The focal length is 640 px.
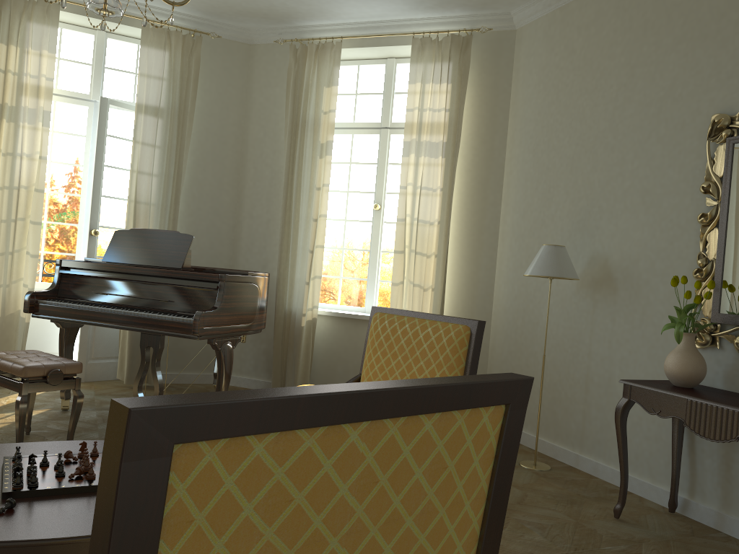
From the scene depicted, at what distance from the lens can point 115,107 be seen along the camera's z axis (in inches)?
241

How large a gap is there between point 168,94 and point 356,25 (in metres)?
1.91

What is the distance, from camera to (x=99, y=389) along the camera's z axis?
5761 mm

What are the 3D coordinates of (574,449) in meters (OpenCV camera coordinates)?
(1.46, 1.23, 4.58)

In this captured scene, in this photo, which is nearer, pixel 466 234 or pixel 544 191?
pixel 544 191

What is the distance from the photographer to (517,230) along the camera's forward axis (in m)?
5.38

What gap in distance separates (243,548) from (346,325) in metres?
5.38

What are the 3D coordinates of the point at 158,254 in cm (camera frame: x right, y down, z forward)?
(-152, -16, 461)

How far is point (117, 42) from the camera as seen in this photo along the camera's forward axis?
6.34 m

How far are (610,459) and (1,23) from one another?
5980 millimetres

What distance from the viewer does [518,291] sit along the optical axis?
17.4ft

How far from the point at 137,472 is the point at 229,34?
6.49 meters

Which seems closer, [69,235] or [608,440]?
[608,440]

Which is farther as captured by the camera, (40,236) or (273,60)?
(273,60)

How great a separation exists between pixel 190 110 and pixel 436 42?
241 cm

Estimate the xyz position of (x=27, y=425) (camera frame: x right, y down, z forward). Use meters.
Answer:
(-2.23, 0.97, 4.17)

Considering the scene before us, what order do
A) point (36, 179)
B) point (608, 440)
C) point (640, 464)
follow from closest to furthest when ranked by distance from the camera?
point (640, 464) → point (608, 440) → point (36, 179)

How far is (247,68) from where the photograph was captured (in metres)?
6.55

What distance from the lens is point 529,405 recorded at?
16.6 ft

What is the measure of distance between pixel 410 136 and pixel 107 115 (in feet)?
9.41

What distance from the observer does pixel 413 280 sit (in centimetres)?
570

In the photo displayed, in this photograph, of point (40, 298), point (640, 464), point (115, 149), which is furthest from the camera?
point (115, 149)

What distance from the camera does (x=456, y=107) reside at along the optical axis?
5630 millimetres
